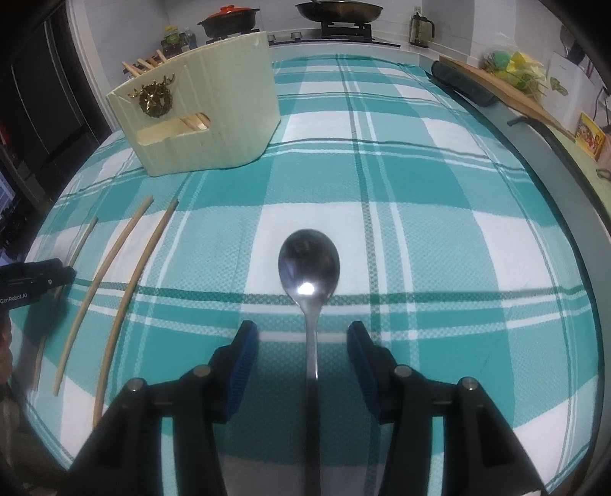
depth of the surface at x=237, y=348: 9.5 centimetres.
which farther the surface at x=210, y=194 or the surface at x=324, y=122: The surface at x=324, y=122.
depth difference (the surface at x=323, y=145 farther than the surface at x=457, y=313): 9.6 centimetres.
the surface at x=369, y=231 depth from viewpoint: 15.7 centimetres.
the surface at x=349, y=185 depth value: 18.2 centimetres.
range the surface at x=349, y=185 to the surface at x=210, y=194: 12.1 centimetres.
